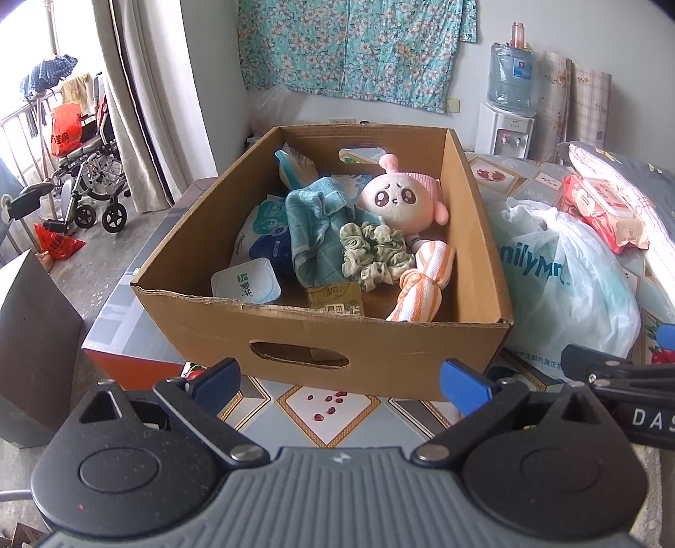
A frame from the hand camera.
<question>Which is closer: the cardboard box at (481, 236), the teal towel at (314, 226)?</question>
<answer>cardboard box</answer>
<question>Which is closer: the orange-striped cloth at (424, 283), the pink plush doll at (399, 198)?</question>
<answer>orange-striped cloth</answer>
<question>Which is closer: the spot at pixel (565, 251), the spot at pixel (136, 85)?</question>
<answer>spot at pixel (565, 251)</answer>
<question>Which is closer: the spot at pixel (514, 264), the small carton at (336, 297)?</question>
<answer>spot at pixel (514, 264)</answer>
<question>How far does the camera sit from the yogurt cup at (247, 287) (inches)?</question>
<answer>11.4</answer>
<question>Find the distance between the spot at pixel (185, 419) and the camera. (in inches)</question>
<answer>2.7</answer>
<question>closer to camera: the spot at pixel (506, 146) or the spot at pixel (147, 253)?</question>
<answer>spot at pixel (147, 253)</answer>
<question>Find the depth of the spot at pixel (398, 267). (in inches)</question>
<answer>13.2</answer>
